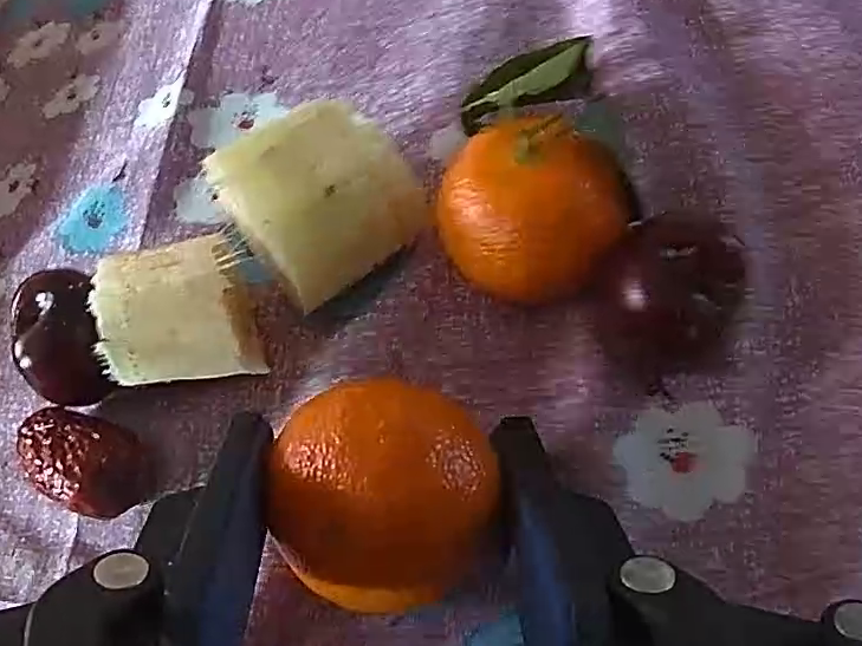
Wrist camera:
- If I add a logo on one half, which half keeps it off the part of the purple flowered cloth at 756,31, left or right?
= left
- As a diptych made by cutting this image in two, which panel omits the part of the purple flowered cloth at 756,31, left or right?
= left
